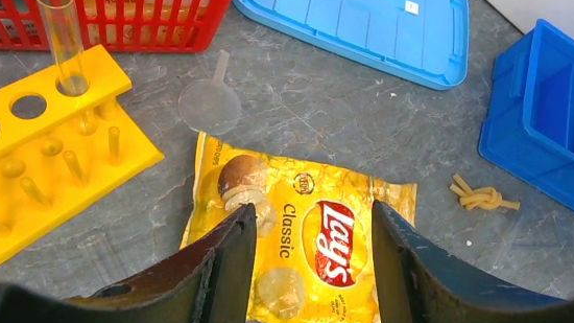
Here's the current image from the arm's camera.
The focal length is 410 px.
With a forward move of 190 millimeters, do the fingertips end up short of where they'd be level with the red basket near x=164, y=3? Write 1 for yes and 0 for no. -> 1
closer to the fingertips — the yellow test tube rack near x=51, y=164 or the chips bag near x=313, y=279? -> the chips bag
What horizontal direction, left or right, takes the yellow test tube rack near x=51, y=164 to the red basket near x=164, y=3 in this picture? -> right
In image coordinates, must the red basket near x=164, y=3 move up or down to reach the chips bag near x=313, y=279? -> down
